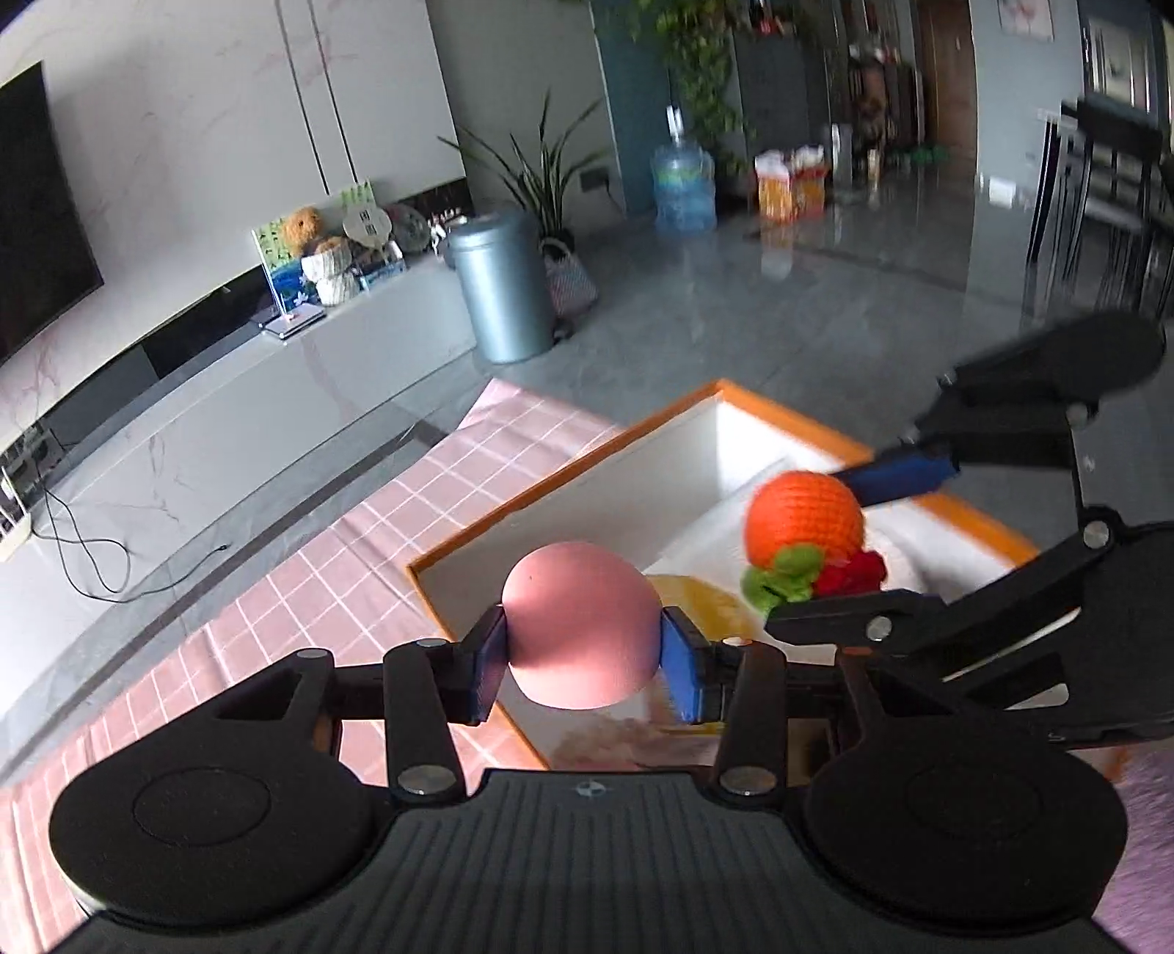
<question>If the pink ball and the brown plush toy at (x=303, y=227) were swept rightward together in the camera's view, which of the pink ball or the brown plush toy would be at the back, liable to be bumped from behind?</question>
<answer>the brown plush toy</answer>
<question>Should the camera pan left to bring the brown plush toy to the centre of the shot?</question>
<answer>yes</answer>
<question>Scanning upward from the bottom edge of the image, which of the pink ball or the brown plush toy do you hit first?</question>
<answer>the pink ball</answer>
